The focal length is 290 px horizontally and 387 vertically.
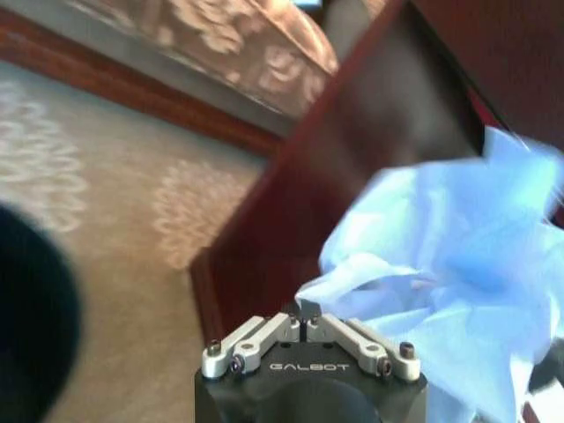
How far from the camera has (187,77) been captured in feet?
2.64

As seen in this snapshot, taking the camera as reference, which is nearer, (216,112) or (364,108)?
(364,108)

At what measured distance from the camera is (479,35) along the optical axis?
1.286ft

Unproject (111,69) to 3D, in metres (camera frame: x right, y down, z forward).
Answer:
(-0.424, -0.268, 0.694)

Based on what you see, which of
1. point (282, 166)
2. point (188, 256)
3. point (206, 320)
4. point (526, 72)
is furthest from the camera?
point (188, 256)

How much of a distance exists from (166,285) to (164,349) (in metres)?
0.12

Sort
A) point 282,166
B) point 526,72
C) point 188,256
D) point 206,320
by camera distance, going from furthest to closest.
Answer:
point 188,256
point 206,320
point 282,166
point 526,72

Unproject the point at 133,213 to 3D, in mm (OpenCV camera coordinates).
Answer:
(-386, -4, 727)

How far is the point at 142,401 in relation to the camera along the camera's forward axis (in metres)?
0.56

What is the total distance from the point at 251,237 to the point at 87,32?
0.49 m

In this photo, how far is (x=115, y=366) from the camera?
1.811 feet

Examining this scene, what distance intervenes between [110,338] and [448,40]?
710 mm

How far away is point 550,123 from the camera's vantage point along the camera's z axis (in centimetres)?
34.5

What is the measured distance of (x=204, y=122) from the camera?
3.021 feet

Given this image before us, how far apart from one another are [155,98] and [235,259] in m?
0.42

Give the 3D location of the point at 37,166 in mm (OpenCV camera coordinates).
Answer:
(-538, -80, 618)

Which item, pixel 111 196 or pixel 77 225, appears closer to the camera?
pixel 77 225

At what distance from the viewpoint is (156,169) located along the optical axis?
2.781 ft

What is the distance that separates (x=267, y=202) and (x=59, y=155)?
1.618 feet

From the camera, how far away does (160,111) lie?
82.0cm

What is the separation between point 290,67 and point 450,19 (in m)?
0.49

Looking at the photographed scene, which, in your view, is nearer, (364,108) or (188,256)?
(364,108)

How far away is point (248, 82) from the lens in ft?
2.57
